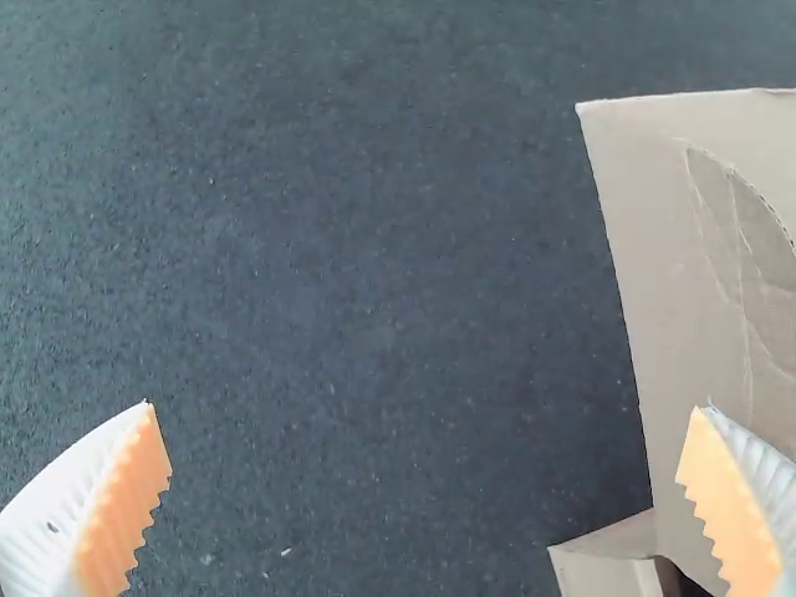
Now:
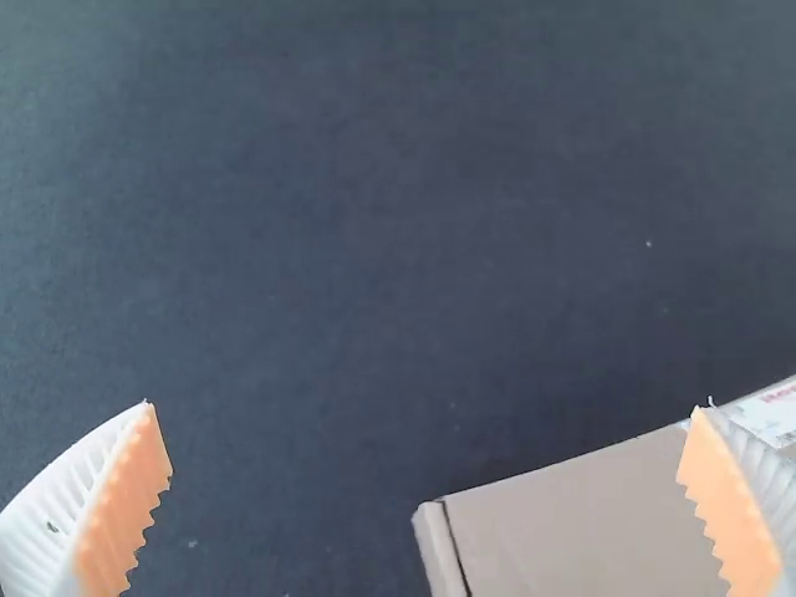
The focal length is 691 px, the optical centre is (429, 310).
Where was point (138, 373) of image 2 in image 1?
[188, 341]
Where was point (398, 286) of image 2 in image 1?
[518, 244]
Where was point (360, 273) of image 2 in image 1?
[472, 224]
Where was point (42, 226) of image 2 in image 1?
[60, 150]
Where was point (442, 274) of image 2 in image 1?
[566, 232]
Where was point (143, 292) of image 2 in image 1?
[194, 236]
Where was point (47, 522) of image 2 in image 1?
on the gripper
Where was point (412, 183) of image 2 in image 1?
[527, 122]
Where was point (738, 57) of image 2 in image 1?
out of view
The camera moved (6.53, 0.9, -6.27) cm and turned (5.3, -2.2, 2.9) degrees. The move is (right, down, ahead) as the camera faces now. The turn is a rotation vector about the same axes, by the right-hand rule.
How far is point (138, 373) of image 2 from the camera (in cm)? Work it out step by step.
In image 1: (188, 341)
Lens distortion: too large to triangulate
Depth by eye ~ 32.7 cm
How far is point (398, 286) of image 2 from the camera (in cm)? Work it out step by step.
In image 1: (518, 244)
Lens distortion: small
Corrected for the turn = (518, 244) rotated by (-5.3, 2.2, -2.9) degrees = (543, 303)
Shift in x = 543 - 398 = 145 px
Pixels from centre = 543 - 429 = 114 px
Depth = (focal length * move right - pixels from centre * move ahead) / shift = (691 * 6.53 - 114 * (-6.27)) / 145 = (4512.23 - (-714.78)) / 145 = 5227.01 / 145 = 36.0 cm
